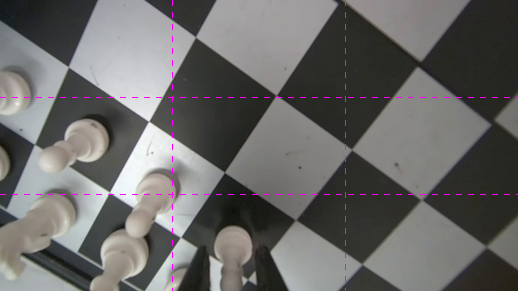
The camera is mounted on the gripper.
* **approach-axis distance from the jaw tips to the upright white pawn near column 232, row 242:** 0.008 m
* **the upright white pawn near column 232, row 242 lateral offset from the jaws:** right by 0.002 m
